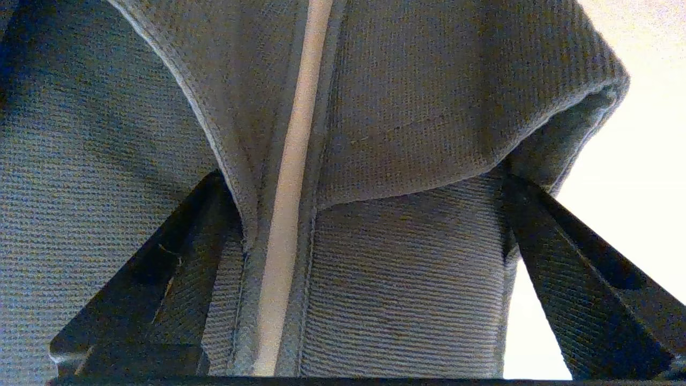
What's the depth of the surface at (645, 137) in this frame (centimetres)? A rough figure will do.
17 cm

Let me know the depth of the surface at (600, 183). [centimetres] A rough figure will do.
16 cm

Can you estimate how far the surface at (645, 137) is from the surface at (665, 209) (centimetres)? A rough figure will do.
4 cm

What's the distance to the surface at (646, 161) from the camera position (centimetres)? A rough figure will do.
17 cm

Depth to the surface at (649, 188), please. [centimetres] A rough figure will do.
16 cm

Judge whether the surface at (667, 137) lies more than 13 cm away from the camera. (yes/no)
yes

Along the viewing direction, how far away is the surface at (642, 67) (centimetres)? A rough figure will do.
17 cm

